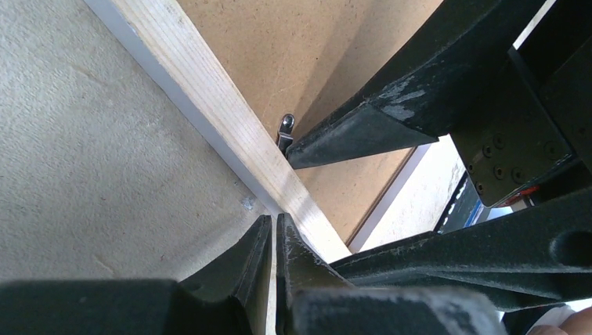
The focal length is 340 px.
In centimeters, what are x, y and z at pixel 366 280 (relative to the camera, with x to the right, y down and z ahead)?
(2.3, 3.8, 11.2)

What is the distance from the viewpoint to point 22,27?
0.086 meters

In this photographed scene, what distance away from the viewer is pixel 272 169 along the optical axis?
0.442 feet

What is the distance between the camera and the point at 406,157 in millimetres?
227

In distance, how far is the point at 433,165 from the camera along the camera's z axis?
11.30 inches

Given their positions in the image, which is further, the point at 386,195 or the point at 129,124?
the point at 386,195

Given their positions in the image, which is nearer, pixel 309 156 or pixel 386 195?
pixel 309 156

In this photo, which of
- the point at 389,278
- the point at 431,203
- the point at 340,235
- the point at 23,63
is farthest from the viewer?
the point at 431,203

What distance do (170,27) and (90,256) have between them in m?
0.082

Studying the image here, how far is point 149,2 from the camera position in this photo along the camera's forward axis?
8.8 cm

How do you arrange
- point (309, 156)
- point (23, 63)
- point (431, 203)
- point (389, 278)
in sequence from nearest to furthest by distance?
point (23, 63), point (389, 278), point (309, 156), point (431, 203)

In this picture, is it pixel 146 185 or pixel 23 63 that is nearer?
pixel 23 63

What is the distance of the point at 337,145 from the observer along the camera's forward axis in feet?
0.455

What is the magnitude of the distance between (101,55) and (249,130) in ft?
0.168

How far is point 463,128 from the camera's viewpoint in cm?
14.8

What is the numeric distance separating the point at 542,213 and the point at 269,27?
10.4cm

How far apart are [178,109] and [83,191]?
4.1 cm

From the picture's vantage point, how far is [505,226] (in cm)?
8.5

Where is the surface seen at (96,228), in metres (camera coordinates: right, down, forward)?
(-0.068, 0.021, 0.113)

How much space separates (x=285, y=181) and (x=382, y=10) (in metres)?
0.101

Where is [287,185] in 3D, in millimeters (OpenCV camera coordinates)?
(-4, 7, 144)

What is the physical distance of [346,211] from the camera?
0.645ft

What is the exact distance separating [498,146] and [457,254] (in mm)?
60
